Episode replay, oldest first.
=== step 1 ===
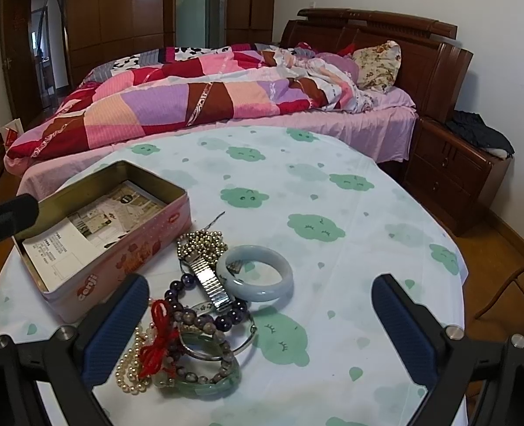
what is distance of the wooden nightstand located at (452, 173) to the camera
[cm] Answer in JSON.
{"estimate_cm": 111.4}
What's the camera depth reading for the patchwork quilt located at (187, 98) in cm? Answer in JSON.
{"estimate_cm": 89.5}
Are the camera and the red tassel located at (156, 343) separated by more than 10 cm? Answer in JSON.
{"estimate": true}
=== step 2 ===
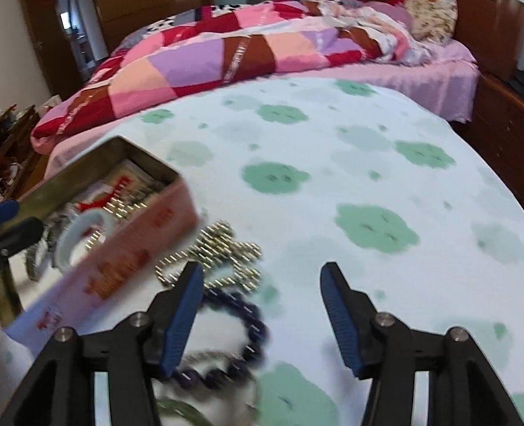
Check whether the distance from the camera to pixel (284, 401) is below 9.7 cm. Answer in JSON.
{"estimate": false}
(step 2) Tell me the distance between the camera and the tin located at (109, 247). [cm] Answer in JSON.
{"estimate_cm": 16.5}
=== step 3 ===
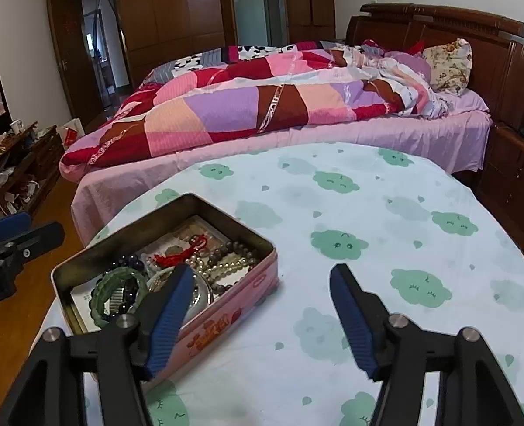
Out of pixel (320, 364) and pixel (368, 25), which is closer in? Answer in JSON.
{"estimate": "pixel (320, 364)"}
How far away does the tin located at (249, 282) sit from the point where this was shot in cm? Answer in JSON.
{"estimate_cm": 22.3}
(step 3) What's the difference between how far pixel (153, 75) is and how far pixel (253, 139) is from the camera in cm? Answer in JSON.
{"estimate_cm": 57.7}
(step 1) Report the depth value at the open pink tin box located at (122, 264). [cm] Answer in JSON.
{"estimate_cm": 23.5}
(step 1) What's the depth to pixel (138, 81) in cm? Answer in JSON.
{"estimate_cm": 98.1}
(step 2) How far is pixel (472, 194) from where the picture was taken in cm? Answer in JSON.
{"estimate_cm": 20.3}
